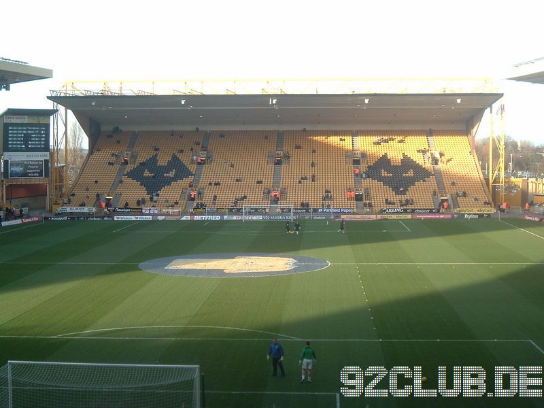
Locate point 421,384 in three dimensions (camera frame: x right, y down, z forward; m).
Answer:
(3.77, 4.54, 14.85)

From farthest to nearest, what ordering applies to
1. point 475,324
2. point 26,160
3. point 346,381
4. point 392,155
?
point 392,155
point 26,160
point 475,324
point 346,381

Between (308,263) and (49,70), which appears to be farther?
(49,70)

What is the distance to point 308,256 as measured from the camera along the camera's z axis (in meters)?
33.8

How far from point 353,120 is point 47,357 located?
51414 millimetres

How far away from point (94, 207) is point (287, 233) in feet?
74.6

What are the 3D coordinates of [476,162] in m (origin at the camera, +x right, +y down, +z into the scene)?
(21.11, -4.25, 60.97)

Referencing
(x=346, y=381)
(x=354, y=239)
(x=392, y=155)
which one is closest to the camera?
(x=346, y=381)

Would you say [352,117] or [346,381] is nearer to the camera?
[346,381]

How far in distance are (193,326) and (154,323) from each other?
56.4 inches

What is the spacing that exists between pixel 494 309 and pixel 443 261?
382 inches

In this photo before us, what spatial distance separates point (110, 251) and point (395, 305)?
19843 mm

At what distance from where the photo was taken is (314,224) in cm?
4925

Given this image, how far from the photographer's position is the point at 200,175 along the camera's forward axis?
6119cm

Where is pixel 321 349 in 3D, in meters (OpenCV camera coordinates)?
(1.47, 4.34, 17.62)

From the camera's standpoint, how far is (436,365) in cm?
1598

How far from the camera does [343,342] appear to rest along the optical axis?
59.6 ft

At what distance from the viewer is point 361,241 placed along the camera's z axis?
1533 inches

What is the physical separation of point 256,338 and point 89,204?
42691mm

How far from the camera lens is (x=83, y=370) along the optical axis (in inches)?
607

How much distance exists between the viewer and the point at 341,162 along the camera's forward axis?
202 feet

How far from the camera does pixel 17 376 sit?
49.0 ft
